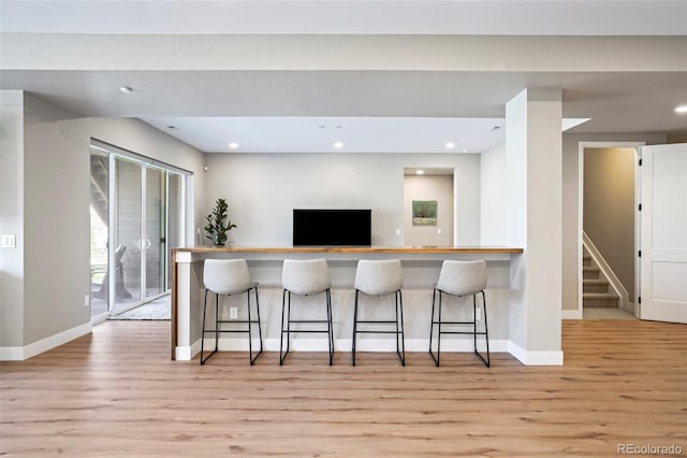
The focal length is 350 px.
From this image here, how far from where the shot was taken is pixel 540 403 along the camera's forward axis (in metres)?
2.42

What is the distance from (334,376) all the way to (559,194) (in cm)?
253

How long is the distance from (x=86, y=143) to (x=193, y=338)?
268 centimetres

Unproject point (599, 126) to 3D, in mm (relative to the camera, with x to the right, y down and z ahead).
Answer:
(3280, -1314, 4457)

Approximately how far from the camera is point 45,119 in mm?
3477

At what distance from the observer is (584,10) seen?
98.7 inches

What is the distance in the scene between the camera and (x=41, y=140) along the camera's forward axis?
135 inches

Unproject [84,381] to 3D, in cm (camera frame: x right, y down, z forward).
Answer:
(-207, 122, 278)

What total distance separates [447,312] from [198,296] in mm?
2453

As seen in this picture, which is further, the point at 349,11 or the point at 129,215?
the point at 129,215

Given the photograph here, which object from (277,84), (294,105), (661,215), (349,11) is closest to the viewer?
(349,11)

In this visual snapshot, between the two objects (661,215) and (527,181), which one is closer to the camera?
(527,181)

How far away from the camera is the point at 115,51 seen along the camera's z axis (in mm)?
2795

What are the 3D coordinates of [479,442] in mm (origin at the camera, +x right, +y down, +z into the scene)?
(776, 1218, 1988)

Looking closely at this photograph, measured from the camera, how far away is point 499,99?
11.1 feet

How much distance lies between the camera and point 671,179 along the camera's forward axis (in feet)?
14.9

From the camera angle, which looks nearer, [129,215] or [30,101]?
[30,101]

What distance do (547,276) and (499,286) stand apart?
450 mm

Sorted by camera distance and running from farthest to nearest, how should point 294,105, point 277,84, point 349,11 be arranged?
1. point 294,105
2. point 277,84
3. point 349,11

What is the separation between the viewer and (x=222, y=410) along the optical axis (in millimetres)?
2336

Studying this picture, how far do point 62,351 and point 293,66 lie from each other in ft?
11.6

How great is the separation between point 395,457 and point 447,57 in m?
2.82

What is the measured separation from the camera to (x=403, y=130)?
5512mm
